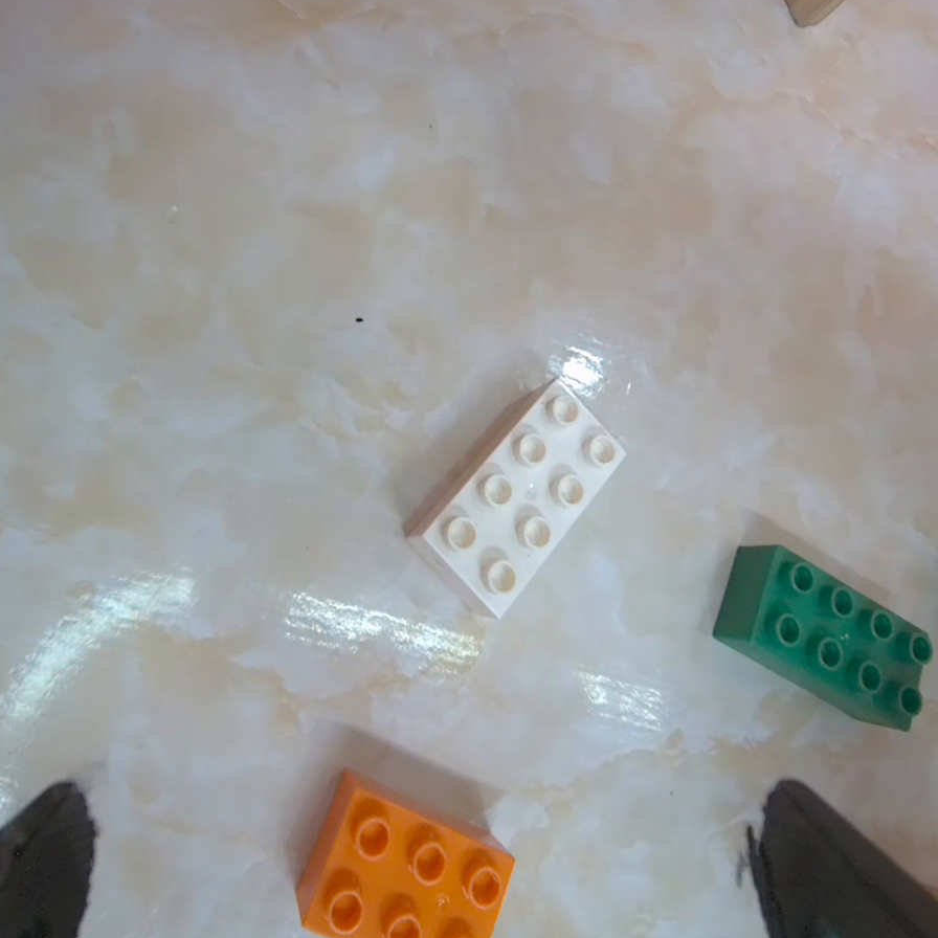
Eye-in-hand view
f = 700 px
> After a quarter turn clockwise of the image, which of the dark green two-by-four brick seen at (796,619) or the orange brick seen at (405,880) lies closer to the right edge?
the dark green two-by-four brick
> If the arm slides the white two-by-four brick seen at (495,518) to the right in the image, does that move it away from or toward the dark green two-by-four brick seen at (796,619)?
toward
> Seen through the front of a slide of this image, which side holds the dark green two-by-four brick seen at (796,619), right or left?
right
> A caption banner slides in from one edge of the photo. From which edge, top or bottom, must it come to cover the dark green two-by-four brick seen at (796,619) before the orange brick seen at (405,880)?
top
